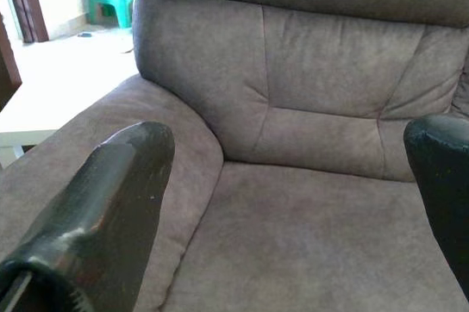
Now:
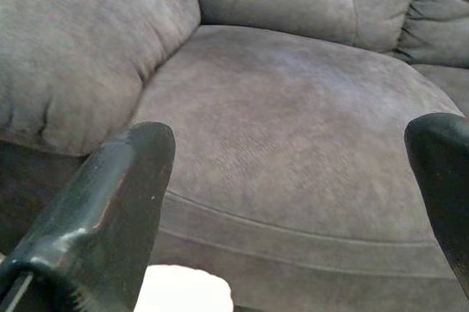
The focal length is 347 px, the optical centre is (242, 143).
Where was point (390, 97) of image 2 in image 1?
[417, 300]
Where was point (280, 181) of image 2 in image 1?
out of view
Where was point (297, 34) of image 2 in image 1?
[322, 170]
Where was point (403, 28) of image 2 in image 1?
hidden
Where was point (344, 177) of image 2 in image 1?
out of view
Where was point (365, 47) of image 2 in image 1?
[395, 179]
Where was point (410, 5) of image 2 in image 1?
hidden
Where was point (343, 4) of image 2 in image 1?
[369, 141]
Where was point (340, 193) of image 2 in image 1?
out of view
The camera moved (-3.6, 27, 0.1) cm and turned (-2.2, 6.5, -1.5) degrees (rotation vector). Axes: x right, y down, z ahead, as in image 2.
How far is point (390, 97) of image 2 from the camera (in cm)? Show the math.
Match in image 1: (417, 300)
Lens distortion: small
Corrected for the turn = (417, 300) rotated by (2.2, -6.5, 1.5) degrees = (364, 281)
Shift in y = 281 - 97 = 184 px
Pixels from centre = 281 - 143 = 138 px
Depth = (focal length × move down - pixels from centre × move ahead) / shift = (347 × 27 - 138 × 0.1) / 184 = (9369 - 13.8) / 184 = 9355.2 / 184 = 50.8 cm
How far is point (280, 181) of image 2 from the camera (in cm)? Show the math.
Match in image 1: out of view, so can't triangulate
Depth by eye ≈ 37.3 cm
